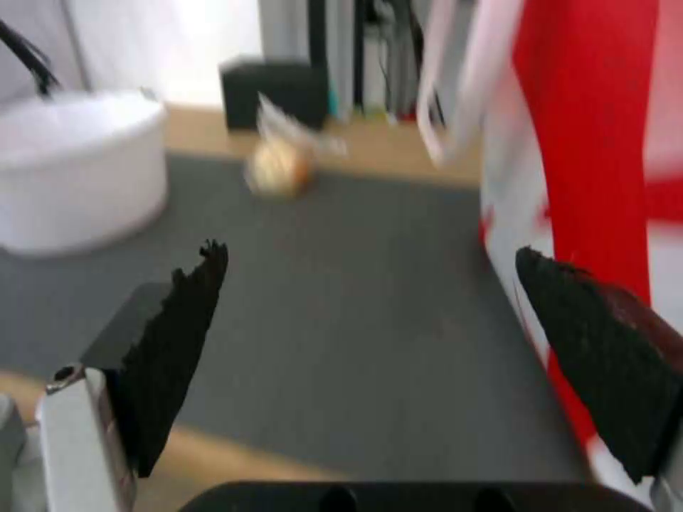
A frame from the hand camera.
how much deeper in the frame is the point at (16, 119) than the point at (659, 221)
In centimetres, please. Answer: 31.8 cm.
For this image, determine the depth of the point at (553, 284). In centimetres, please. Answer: 10.3 cm or so.
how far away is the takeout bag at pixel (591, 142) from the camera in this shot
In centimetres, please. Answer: Somewhere near 17.2 cm.
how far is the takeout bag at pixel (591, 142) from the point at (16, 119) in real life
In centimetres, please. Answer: I get 64.3 cm.
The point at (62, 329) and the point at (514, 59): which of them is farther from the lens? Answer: Farther: the point at (62, 329)
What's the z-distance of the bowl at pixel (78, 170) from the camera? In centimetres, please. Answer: About 35.7 cm from the camera.
